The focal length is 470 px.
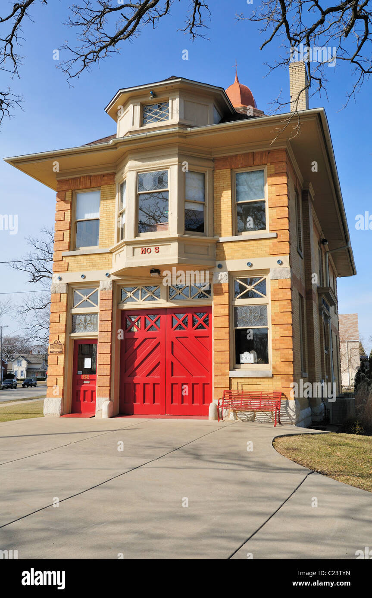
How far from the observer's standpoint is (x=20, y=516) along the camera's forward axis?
5.05 meters

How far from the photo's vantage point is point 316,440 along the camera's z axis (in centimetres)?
943

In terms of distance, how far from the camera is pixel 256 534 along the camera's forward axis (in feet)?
15.1

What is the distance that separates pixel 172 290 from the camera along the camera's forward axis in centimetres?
1363

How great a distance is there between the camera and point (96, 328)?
14273 mm

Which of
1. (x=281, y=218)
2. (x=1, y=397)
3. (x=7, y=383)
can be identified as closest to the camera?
(x=281, y=218)

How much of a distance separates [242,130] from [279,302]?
4750 millimetres

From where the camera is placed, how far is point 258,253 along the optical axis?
12.8 meters

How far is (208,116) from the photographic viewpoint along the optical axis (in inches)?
557

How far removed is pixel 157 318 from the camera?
13.7 m

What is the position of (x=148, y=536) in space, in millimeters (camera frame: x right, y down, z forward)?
(-355, 2278, 4484)

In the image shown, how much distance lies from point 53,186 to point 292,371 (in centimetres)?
1071

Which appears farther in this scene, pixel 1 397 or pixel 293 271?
pixel 1 397

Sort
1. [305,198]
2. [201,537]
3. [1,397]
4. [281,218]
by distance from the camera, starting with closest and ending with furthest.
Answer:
[201,537]
[281,218]
[305,198]
[1,397]

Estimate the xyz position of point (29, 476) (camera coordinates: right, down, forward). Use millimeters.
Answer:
(-2253, 2566, 6750)

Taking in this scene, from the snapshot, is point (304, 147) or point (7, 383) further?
point (7, 383)

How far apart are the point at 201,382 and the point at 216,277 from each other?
296cm

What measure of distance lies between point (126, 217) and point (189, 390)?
17.4ft

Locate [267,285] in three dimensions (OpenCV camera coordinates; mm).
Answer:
(2201, -378, 12664)

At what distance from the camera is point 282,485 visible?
20.7 ft

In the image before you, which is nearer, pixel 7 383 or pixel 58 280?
pixel 58 280

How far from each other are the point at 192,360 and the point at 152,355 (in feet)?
4.17

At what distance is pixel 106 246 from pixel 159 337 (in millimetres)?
3322
